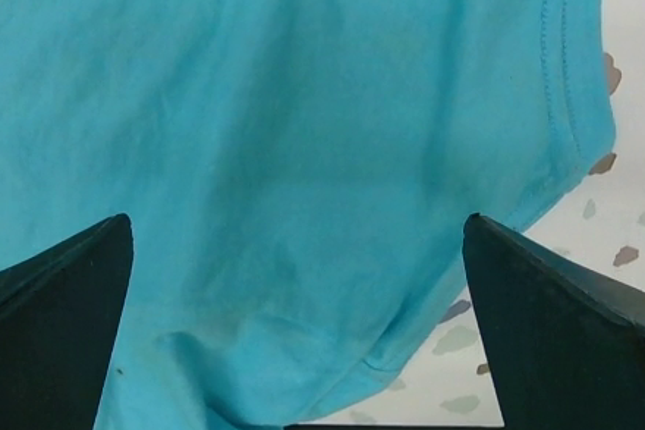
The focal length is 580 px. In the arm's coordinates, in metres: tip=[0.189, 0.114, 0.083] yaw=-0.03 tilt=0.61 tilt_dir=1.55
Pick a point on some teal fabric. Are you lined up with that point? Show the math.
Teal fabric: at (292, 34)
Going straight down, the gripper lands at: (299, 157)
Error right in the image ≈ -0.002 m
Error up in the image ≈ 0.045 m
Image right, in the arm's axes = (cos(yaw), sin(yaw)) = (cos(-0.03), sin(-0.03)) = (1.000, -0.030)
Image up, in the arm's axes = (-sin(yaw), cos(yaw)) = (0.030, 1.000)
Move = error right × image right + error up × image up = -0.002 × (1.000, -0.030) + 0.045 × (0.030, 1.000) = (-0.001, 0.045) m
New position = tip + move = (0.189, 0.114) + (-0.001, 0.045) = (0.188, 0.159) m
Distance to move = √((-0.001)² + 0.045²) = 0.045 m
Lined up (within 0.02 m)? 0.045 ≥ 0.02, so no
